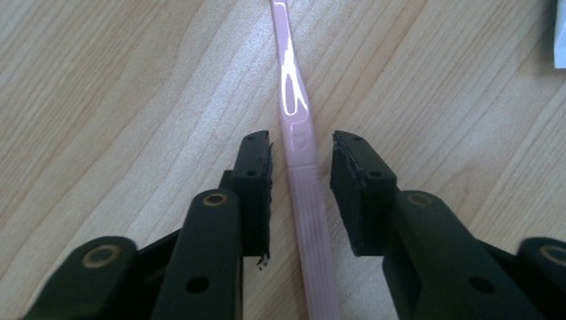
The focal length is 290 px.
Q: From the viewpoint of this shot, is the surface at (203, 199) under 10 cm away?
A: Yes
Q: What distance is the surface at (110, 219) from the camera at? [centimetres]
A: Around 11.9 cm
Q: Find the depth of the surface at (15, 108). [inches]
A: Around 4.6 in
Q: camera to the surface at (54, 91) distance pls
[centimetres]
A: Around 11.6 cm
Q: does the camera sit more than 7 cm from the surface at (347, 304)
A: Yes
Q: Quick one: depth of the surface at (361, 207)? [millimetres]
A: Around 77 mm
